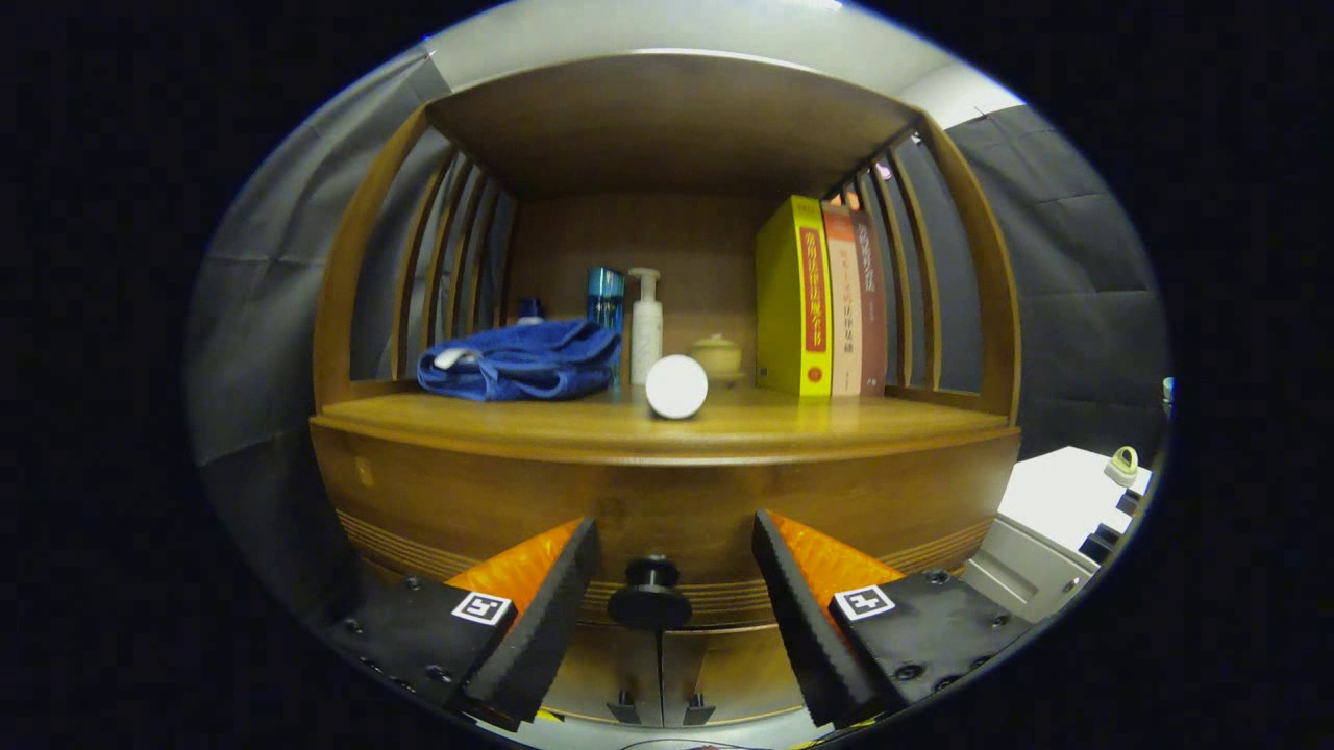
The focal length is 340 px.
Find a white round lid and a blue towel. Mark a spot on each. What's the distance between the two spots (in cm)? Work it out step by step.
White round lid: at (678, 381), depth ≈ 20.2 cm
Blue towel: at (544, 360), depth ≈ 26.3 cm
Gap in the image plane ≈ 11.1 cm
Depth gap = 26.3 − 20.2 = 6.1 cm
Total distance = √(gap in the image plane² + depth gap²) = √(11.1² + 6.1²) = 12.7 cm
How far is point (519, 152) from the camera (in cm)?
32.1
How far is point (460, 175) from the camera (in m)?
0.280
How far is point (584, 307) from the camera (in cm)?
48.2
